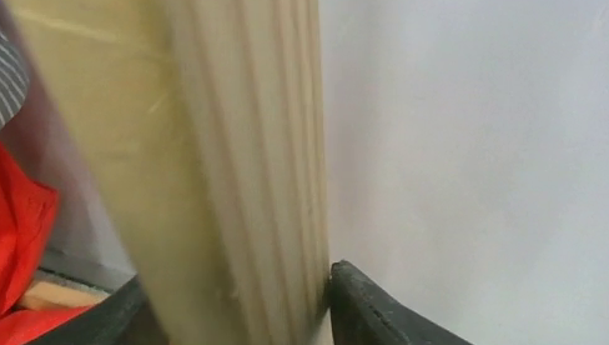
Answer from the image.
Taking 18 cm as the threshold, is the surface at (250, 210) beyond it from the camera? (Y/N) N.
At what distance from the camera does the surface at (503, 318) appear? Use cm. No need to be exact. 38
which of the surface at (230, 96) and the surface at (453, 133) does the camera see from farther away surface at (453, 133)
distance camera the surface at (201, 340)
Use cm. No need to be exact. 9
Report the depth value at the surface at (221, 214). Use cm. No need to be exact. 8
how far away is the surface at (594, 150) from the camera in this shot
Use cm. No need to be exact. 27
